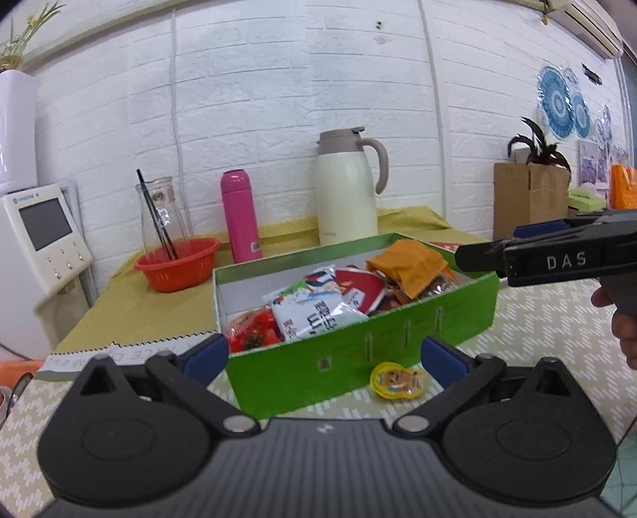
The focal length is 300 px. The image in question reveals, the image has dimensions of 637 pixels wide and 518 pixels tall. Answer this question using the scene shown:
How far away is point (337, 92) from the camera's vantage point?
0.625 metres

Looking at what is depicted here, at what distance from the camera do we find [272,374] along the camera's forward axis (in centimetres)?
20.5

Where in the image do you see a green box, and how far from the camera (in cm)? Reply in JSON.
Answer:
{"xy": [398, 335], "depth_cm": 23.9}

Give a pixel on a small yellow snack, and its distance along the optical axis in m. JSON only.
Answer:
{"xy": [396, 385], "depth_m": 0.220}

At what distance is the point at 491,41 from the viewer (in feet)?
2.185

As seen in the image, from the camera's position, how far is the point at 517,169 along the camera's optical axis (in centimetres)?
70.8

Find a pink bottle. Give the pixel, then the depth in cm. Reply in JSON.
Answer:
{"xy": [240, 215], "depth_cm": 57.0}

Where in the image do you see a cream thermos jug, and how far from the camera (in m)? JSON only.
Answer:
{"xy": [346, 191], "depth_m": 0.584}

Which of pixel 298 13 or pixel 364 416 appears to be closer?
pixel 364 416

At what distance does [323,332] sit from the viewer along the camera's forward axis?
0.690 feet

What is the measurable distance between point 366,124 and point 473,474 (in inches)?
29.05

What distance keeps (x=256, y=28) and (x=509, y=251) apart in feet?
2.369

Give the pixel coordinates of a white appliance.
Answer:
[44,235]

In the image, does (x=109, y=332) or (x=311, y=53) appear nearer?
(x=109, y=332)

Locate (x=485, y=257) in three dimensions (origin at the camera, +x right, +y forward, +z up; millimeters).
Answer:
(105, 179, 5)

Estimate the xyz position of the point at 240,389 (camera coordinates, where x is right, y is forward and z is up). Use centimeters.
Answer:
(-6.5, 19.8, -9.2)

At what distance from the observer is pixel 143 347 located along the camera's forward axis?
0.321m

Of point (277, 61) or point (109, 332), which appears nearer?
point (109, 332)

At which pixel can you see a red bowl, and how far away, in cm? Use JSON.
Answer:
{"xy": [177, 265], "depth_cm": 47.1}

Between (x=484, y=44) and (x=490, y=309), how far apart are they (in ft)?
3.023

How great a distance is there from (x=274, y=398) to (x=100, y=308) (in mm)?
456

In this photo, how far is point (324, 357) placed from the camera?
21.7 cm

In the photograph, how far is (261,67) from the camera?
1.837 ft
